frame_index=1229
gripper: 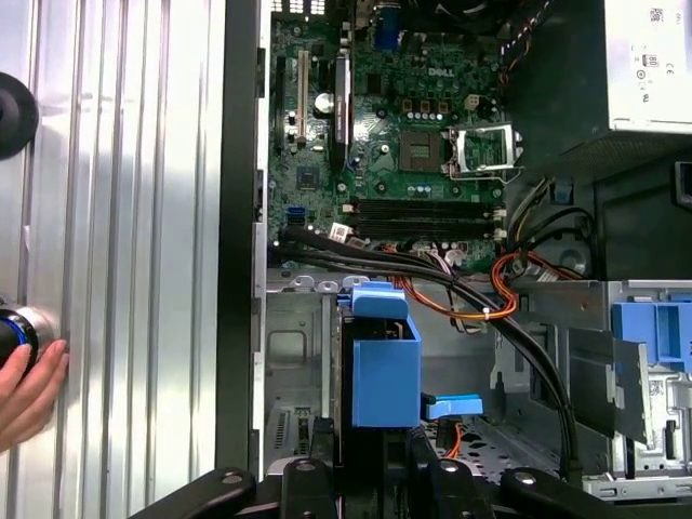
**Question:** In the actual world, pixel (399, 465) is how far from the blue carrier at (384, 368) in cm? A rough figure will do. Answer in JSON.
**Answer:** {"answer_cm": 3}

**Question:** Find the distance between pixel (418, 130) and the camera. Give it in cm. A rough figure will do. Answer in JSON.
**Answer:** {"answer_cm": 42}

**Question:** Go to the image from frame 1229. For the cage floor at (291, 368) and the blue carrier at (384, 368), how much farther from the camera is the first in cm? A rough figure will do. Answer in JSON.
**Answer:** {"answer_cm": 29}

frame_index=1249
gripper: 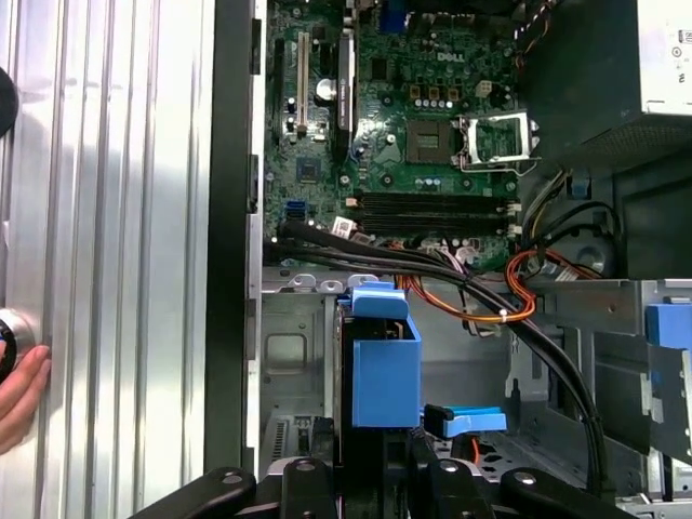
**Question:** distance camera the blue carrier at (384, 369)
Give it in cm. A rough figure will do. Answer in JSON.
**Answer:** {"answer_cm": 12}

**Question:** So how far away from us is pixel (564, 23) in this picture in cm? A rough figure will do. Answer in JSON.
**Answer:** {"answer_cm": 34}

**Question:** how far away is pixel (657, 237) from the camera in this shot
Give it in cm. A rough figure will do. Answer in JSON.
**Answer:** {"answer_cm": 37}

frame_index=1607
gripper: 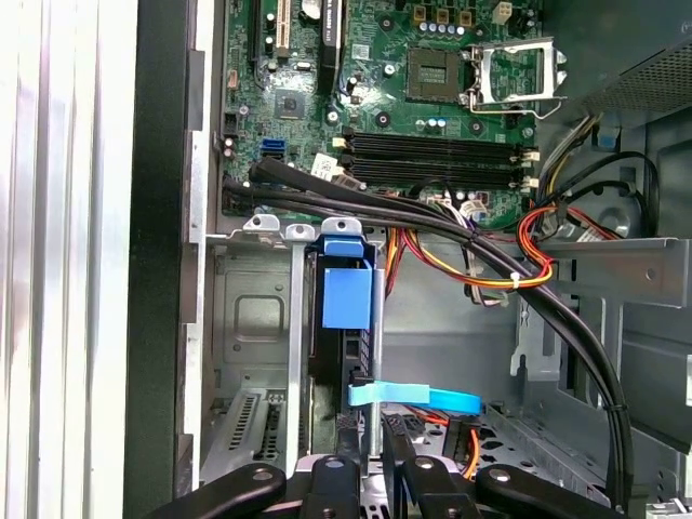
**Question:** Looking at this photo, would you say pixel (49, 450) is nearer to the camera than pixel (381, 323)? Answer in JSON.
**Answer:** {"answer": false}

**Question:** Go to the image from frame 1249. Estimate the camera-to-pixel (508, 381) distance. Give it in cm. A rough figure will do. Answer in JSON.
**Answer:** {"answer_cm": 35}

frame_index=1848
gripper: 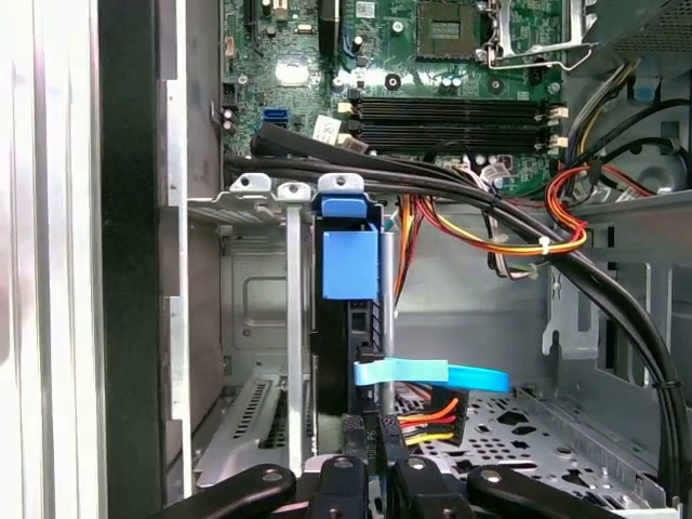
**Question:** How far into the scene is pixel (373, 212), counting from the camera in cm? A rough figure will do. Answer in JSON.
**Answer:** {"answer_cm": 18}

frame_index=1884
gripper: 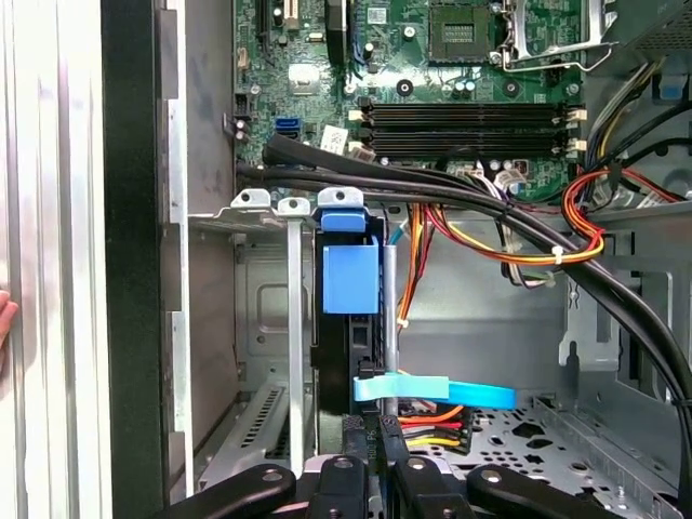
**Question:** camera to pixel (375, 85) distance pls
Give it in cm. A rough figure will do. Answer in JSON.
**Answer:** {"answer_cm": 30}

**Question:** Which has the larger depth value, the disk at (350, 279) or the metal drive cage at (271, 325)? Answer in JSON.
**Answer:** {"answer": "metal drive cage"}

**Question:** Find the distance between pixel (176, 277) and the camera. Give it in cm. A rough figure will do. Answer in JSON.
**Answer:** {"answer_cm": 16}

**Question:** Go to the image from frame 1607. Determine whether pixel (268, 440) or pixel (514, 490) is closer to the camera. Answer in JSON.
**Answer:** {"answer": "pixel (514, 490)"}

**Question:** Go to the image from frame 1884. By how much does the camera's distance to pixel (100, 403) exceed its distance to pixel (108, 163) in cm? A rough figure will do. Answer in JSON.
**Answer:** {"answer_cm": 18}

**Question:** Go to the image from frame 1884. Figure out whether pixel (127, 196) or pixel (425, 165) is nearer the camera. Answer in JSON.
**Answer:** {"answer": "pixel (127, 196)"}

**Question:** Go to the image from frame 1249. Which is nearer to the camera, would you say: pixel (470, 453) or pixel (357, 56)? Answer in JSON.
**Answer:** {"answer": "pixel (470, 453)"}

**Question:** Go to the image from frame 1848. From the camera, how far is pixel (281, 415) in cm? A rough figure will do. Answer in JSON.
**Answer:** {"answer_cm": 25}

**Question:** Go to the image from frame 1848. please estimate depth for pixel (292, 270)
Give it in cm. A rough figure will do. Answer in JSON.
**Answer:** {"answer_cm": 17}

